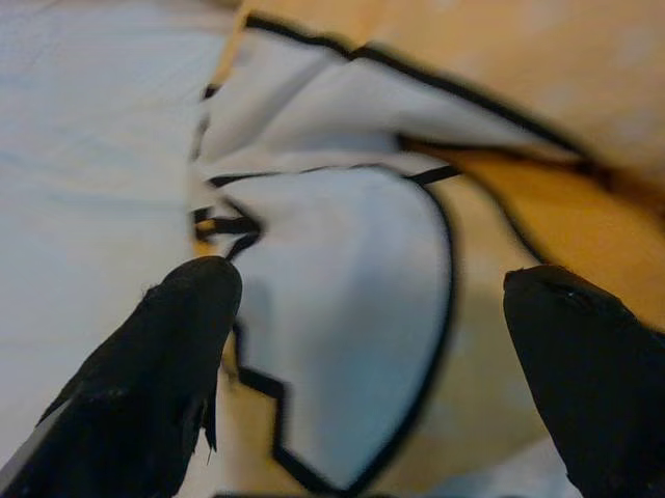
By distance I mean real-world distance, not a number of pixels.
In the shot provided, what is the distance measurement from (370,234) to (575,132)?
3.08 inches

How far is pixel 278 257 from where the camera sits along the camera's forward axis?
150mm

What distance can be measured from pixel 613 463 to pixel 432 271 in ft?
0.283

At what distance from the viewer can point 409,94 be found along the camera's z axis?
146mm

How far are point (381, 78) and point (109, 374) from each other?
0.409 feet

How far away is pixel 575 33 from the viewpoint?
0.132m

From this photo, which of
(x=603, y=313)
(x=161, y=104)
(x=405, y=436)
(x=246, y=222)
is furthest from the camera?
(x=161, y=104)

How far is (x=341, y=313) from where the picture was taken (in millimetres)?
142

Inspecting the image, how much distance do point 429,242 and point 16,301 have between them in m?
0.168

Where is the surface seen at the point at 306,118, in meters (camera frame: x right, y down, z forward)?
(-0.011, -0.049, 0.158)

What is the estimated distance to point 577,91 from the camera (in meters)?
0.137

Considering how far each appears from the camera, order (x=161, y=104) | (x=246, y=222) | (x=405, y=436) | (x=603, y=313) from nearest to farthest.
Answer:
(x=603, y=313) < (x=405, y=436) < (x=246, y=222) < (x=161, y=104)

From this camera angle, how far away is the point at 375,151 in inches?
6.20

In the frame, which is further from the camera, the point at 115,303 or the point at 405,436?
the point at 115,303

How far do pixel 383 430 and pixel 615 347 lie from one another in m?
0.083

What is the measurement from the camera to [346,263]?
0.147 meters

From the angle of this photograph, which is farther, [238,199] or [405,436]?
[238,199]

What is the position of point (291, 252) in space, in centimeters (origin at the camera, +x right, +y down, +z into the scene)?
(-1.6, 0.1, 15.0)

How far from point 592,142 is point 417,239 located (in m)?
0.069

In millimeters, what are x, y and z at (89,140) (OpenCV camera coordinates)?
(-120, -54, 206)

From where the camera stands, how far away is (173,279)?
88mm

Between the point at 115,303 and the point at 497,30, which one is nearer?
the point at 497,30

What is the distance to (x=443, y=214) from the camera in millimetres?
153
